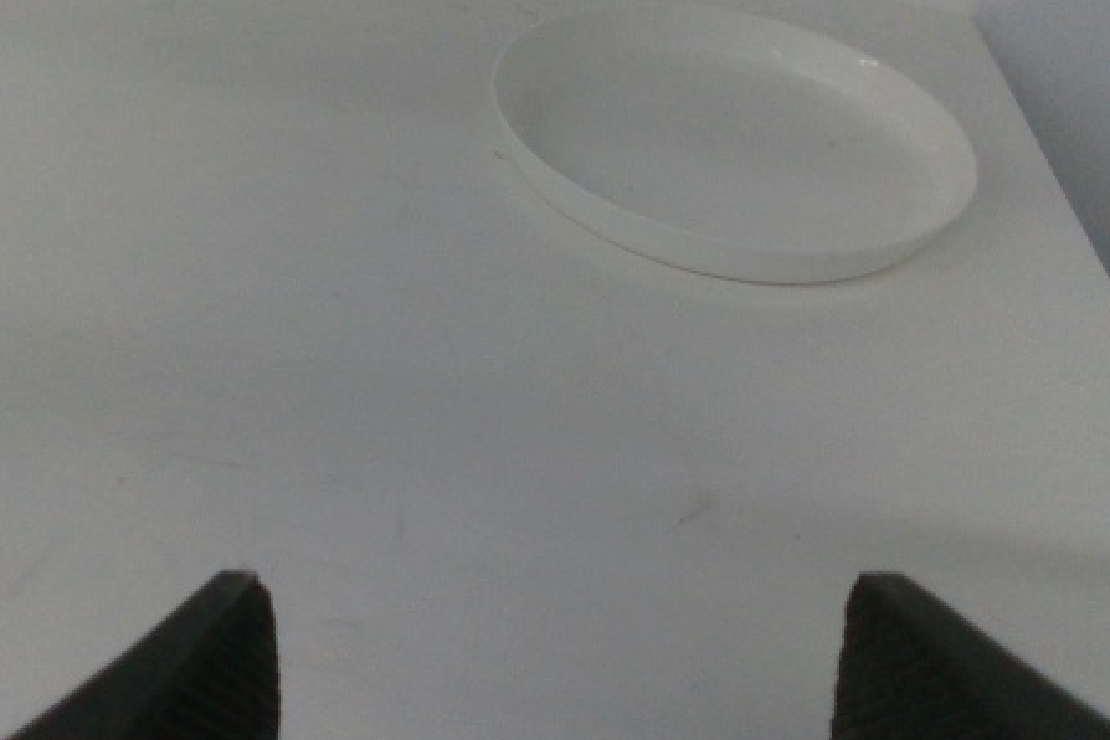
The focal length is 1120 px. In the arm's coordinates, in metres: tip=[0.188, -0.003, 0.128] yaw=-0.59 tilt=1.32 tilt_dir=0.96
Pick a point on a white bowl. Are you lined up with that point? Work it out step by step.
White bowl: pixel (731, 137)
Going straight down, the gripper lands: below the image
Error right in the image ≈ 0.090 m
Error up in the image ≈ 0.337 m
Image right, in the arm's axes = (cos(yaw), sin(yaw)) = (cos(-0.59), sin(-0.59)) = (0.831, -0.556)
Image up, in the arm's axes = (-sin(yaw), cos(yaw)) = (0.556, 0.831)
Move = error right × image right + error up × image up = 0.090 × (0.831, -0.556) + 0.337 × (0.556, 0.831) = (0.262, 0.230) m
Target = tip + move = (0.188, -0.003) + (0.262, 0.230) = (0.450, 0.227) m
Distance to move = √(0.262² + 0.230²) = 0.349 m
Lined up (within 0.02 m)? 0.349 ≥ 0.02, so no
